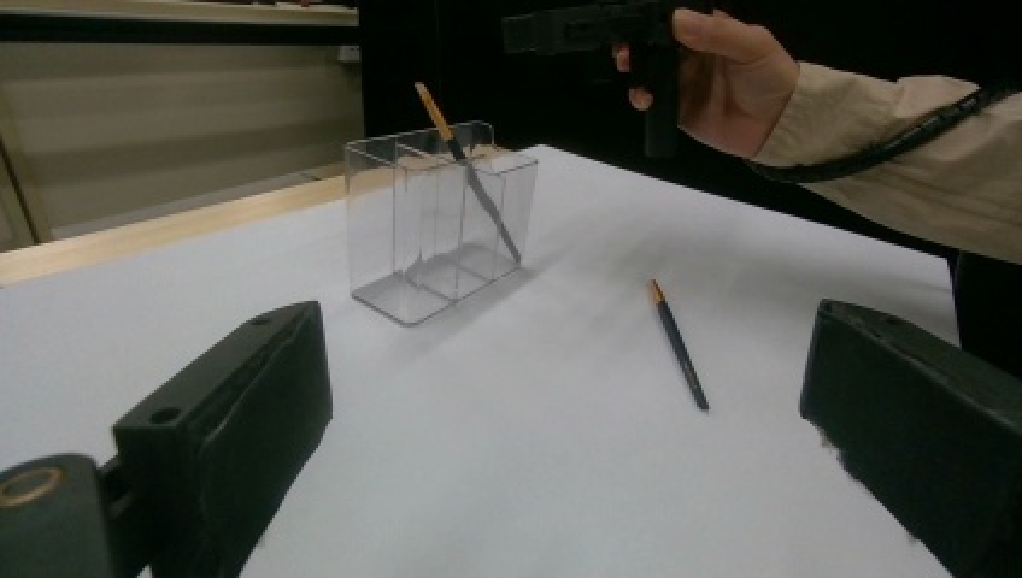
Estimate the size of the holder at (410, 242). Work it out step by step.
True size ~ 12.2 cm
Edges: (440, 136), (445, 312)
Size in the image = sqrt((445 - 440)**2 + (312 - 136)**2) = 176 px
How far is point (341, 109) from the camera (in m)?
1.786
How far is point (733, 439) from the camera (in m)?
0.271
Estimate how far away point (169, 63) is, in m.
1.297
